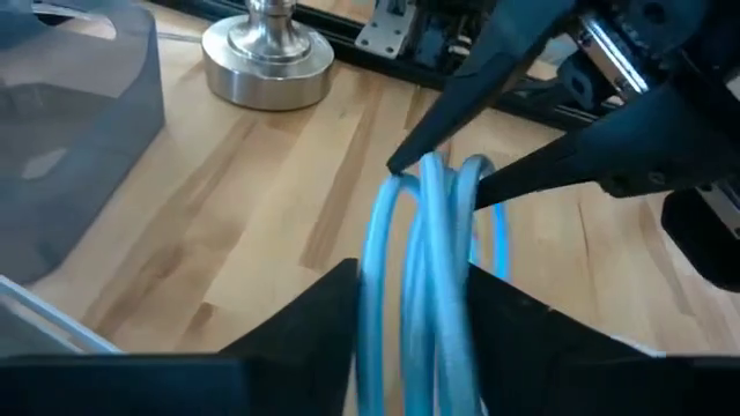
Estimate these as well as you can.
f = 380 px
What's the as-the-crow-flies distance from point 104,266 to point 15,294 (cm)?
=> Going straight from point 104,266 to point 15,294 covers 10.2 cm.
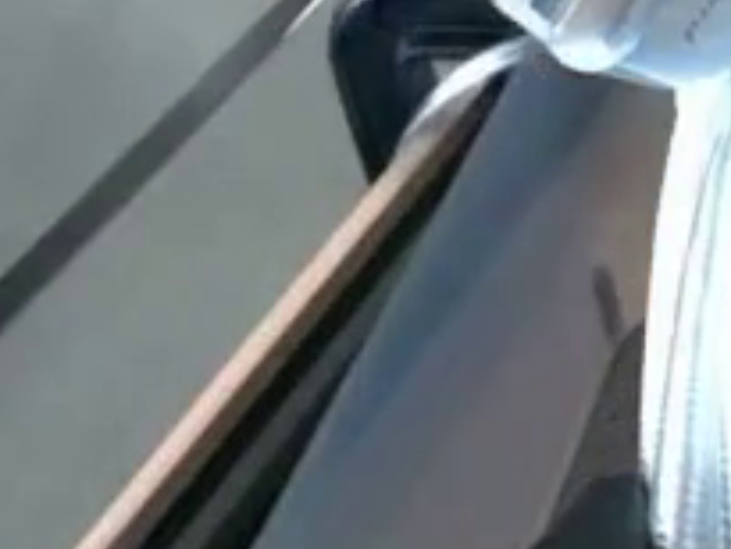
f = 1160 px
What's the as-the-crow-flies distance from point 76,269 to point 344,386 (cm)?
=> Going straight from point 76,269 to point 344,386 covers 144.1 cm.
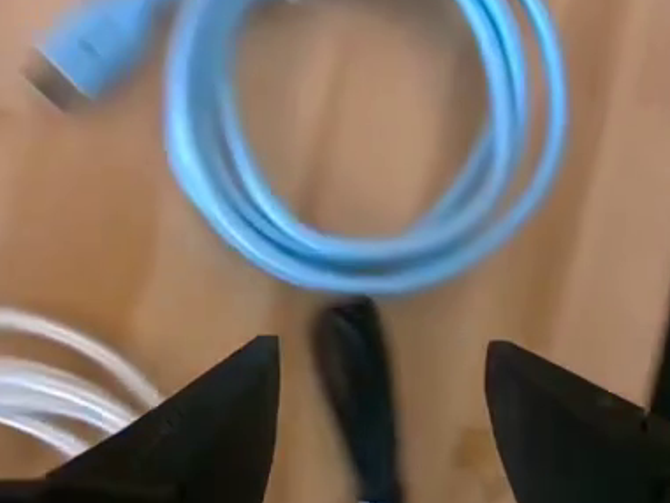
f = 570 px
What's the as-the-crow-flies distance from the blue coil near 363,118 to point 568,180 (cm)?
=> Going straight from the blue coil near 363,118 to point 568,180 covers 10.1 cm.
